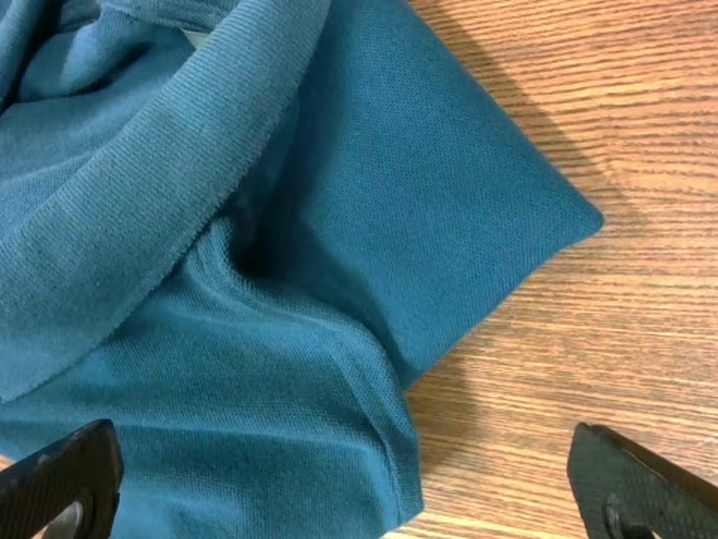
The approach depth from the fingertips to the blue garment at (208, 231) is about 0.090 metres.
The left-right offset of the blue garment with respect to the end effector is 0.053 metres to the left.
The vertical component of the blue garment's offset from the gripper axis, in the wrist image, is 0.012 metres up.
